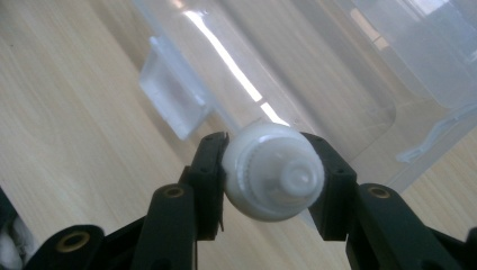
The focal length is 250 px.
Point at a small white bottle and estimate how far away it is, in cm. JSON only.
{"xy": [272, 165], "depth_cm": 7.1}
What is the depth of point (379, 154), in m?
0.277
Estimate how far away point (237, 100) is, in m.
0.273
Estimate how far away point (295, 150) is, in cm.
7.2
